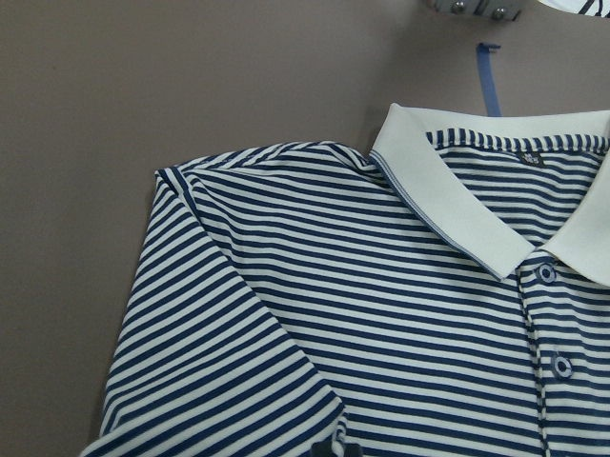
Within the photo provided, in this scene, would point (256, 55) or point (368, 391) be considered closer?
point (368, 391)

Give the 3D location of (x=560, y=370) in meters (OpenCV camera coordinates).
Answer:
(0.124, 0.068, 0.214)

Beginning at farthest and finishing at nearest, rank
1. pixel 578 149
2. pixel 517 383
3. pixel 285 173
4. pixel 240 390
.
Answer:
pixel 578 149
pixel 285 173
pixel 517 383
pixel 240 390

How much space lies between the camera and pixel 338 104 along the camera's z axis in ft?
0.92

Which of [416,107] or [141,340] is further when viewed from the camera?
[416,107]

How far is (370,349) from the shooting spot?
0.697 feet

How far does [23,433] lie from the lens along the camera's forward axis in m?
0.18

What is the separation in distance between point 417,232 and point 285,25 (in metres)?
0.17

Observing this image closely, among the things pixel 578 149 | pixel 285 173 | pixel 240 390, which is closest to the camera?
pixel 240 390

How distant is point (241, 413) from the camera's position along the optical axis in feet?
0.61

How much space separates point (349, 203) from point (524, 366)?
120 millimetres

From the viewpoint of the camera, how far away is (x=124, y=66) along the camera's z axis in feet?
0.88

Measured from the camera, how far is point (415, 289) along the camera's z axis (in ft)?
0.75

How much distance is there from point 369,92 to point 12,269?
0.22 meters

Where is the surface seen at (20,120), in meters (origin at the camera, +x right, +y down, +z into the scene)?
(-0.157, -0.061, 0.243)

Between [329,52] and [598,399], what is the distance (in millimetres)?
253

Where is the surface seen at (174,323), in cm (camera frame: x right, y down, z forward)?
(-6.0, 4.2, 20.3)

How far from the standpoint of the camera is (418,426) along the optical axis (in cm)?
19.9

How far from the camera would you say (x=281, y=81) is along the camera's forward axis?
28.2 cm

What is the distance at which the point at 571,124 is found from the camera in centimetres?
28.3

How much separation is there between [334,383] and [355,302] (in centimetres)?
4.1

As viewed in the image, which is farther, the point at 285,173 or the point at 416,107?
the point at 416,107

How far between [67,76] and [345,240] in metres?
0.19
